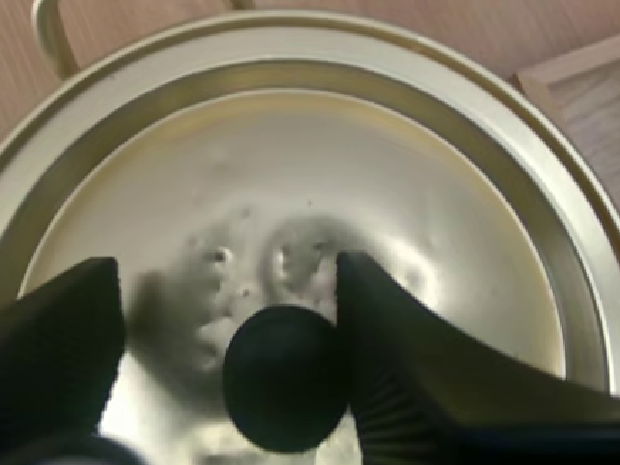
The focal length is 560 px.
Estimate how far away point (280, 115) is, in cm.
14.3
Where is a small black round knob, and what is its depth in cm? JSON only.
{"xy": [283, 378], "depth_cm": 11.0}
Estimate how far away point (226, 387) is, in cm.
11.2
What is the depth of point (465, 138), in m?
0.140
